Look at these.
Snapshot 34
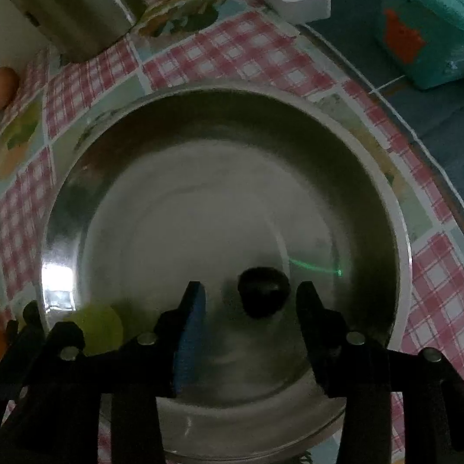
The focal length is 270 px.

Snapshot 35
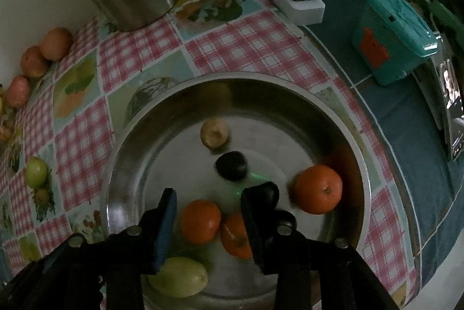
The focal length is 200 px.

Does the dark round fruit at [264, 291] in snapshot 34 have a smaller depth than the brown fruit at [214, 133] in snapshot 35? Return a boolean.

true

